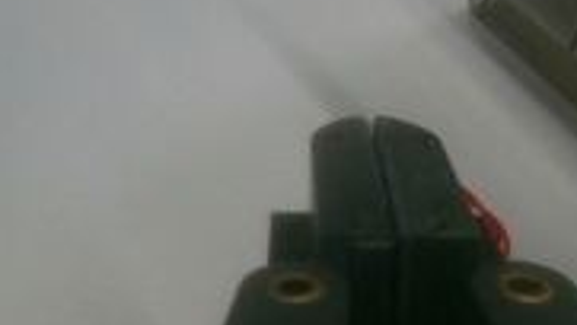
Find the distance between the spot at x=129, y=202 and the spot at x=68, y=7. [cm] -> About 10.0 cm.
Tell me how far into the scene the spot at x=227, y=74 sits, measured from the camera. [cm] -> About 26.1 cm.
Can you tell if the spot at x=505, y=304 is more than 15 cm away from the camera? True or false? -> False.
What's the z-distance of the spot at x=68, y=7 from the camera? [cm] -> About 28.0 cm.
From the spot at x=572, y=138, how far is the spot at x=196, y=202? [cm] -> About 13.7 cm.
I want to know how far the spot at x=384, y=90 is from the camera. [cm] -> About 25.9 cm.
